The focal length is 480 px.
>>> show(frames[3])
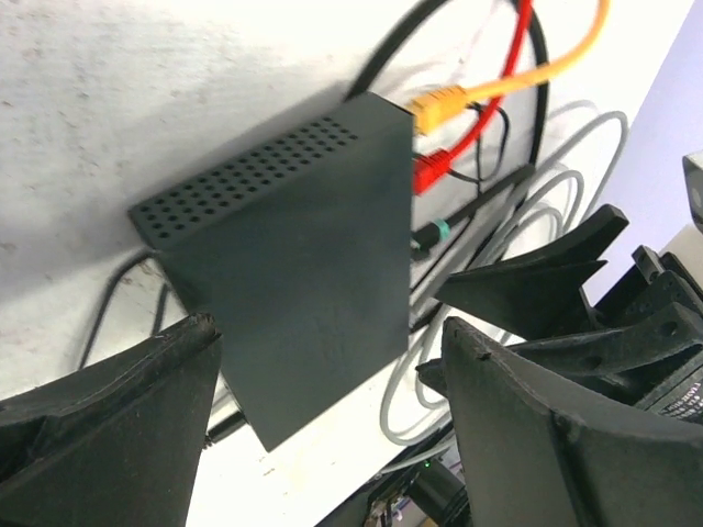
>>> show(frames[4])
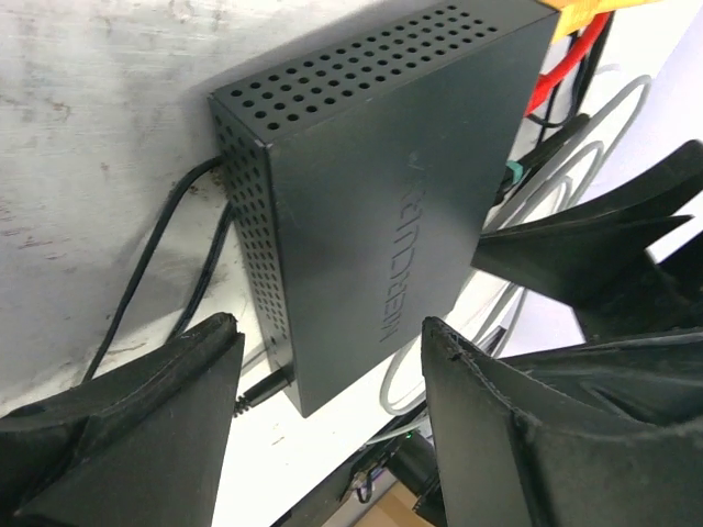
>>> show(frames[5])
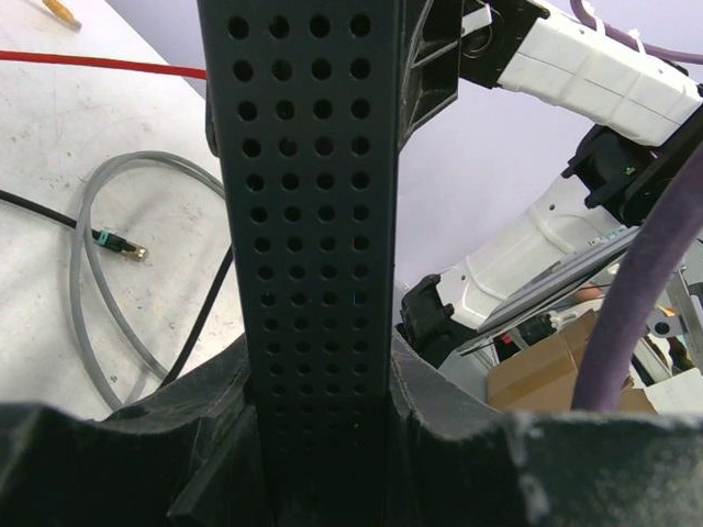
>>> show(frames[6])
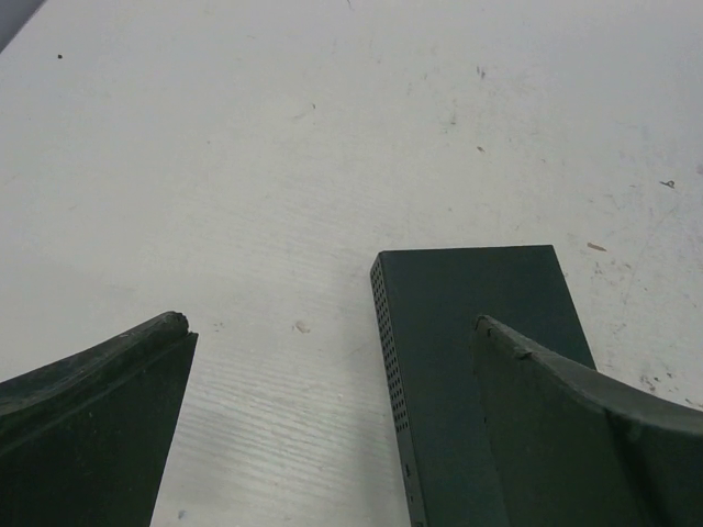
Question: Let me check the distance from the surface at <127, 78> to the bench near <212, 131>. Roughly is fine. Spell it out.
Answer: Seven centimetres

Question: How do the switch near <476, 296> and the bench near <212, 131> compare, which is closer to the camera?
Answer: The switch

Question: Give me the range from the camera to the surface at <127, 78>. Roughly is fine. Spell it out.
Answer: Thirty centimetres

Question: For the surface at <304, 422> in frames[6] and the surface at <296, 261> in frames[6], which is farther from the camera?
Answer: The surface at <296, 261> in frames[6]

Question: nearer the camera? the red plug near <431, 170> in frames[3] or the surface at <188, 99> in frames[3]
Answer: The surface at <188, 99> in frames[3]

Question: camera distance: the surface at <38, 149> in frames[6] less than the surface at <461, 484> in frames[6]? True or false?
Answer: False

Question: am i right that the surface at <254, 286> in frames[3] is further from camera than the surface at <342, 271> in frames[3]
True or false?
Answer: False

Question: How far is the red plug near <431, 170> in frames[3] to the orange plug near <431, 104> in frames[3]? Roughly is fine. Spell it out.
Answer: Three centimetres

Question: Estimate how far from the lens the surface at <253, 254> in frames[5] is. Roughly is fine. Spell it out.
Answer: Eight centimetres

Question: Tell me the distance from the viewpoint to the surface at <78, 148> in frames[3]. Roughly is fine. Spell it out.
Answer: Thirteen centimetres

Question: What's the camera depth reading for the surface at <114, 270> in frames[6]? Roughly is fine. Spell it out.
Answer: Twenty-four centimetres

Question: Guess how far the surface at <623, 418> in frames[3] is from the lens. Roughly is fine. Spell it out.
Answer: Seven centimetres

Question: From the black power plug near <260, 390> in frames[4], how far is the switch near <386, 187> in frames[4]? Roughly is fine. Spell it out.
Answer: Eleven centimetres

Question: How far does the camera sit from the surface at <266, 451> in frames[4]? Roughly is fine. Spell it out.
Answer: Twenty-nine centimetres

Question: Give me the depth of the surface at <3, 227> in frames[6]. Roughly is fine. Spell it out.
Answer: Twenty-four centimetres

